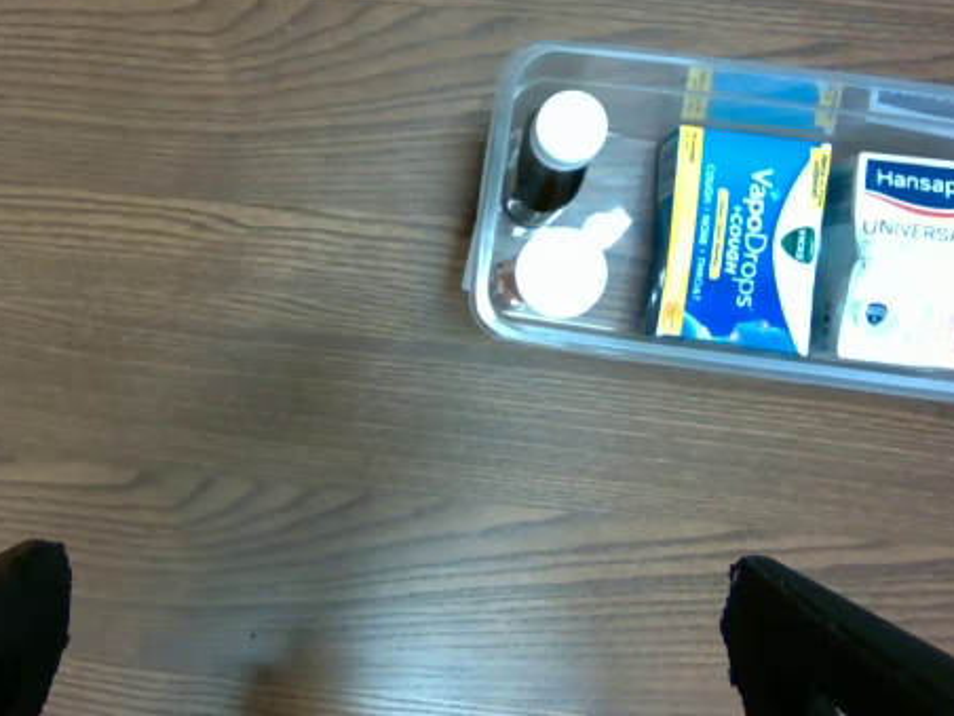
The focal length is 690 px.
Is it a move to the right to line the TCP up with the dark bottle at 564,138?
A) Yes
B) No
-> A
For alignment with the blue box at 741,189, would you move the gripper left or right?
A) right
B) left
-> A
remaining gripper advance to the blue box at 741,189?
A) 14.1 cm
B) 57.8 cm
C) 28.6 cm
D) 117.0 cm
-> C
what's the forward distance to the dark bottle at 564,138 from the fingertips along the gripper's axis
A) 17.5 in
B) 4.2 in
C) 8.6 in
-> C
